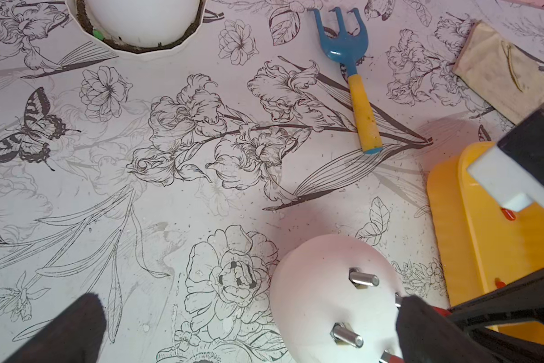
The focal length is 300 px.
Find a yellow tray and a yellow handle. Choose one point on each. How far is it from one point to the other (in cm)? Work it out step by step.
Yellow tray: at (495, 248), depth ~ 40.8 cm
Yellow handle: at (366, 126), depth ~ 39.2 cm
Offset across the image ~ 23.8 cm
Depth offset = 40.8 - 39.2 = 1.6 cm
Distance = sqrt(offset across the image**2 + depth offset**2) = sqrt(23.8**2 + 1.6**2) = 23.9 cm
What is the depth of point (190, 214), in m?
0.331
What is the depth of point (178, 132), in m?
0.353
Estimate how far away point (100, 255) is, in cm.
29.9
